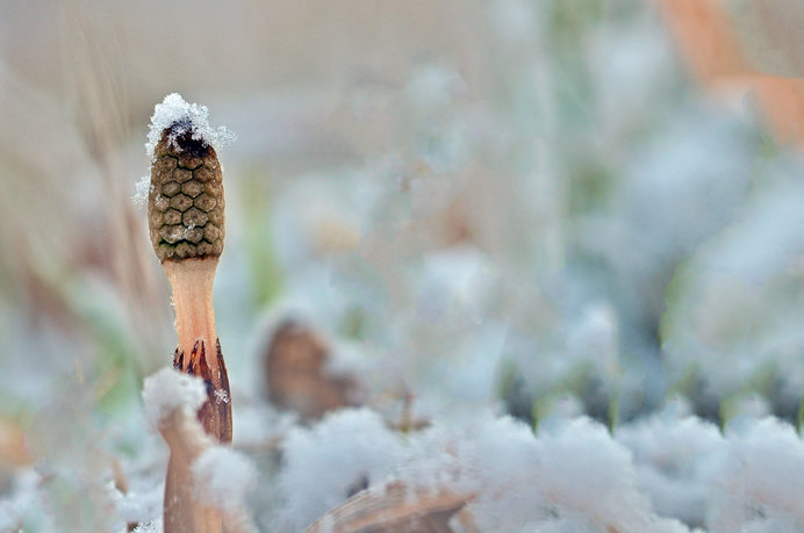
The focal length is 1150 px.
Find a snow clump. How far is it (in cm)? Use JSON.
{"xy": [185, 123], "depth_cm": 18.7}
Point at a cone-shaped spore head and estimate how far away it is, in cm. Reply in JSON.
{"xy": [185, 185], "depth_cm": 18.3}
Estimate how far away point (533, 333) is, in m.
0.26
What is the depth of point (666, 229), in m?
0.27
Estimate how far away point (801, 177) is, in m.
0.26
